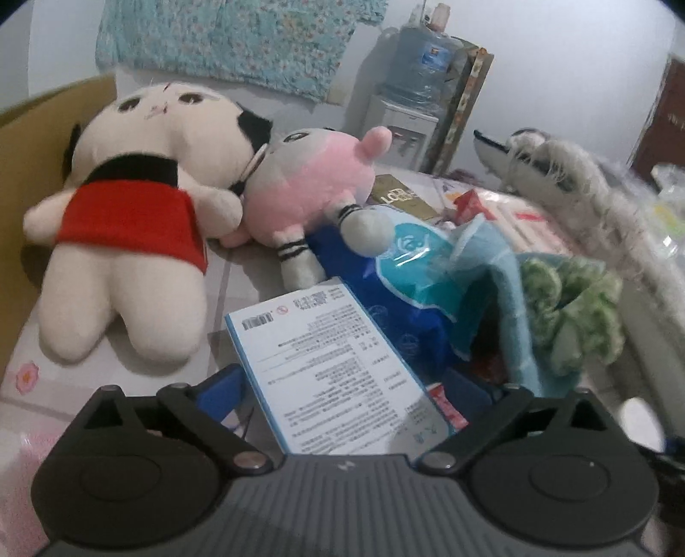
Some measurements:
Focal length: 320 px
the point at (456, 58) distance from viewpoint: 103.6 centimetres
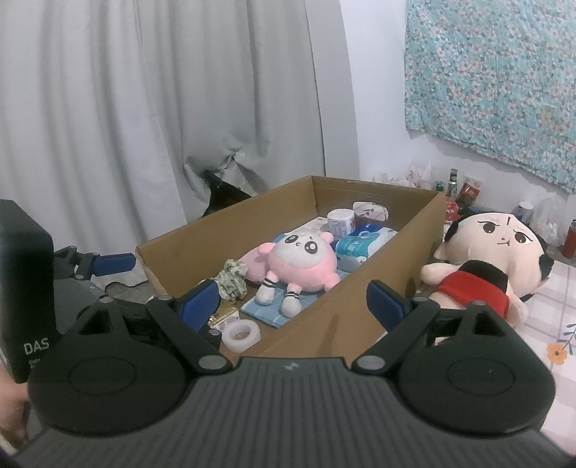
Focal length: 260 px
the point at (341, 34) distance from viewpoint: 123.8 centimetres
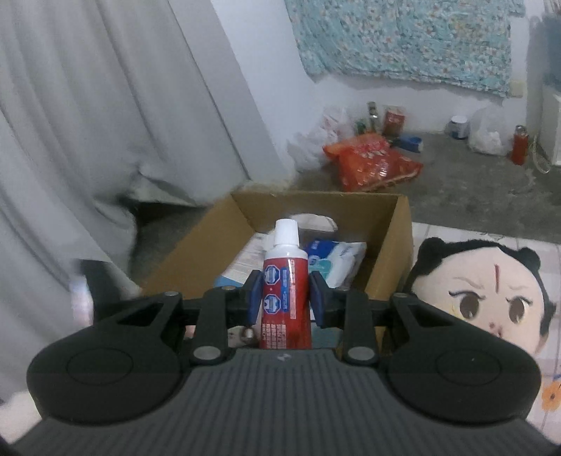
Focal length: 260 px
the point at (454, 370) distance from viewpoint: 4.3 centimetres
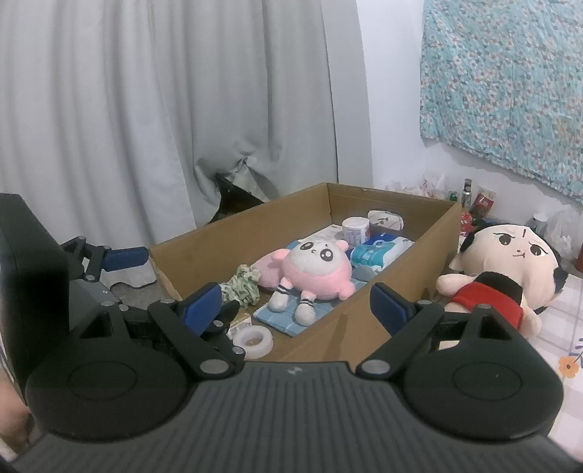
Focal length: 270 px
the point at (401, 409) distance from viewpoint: 4.3 centimetres
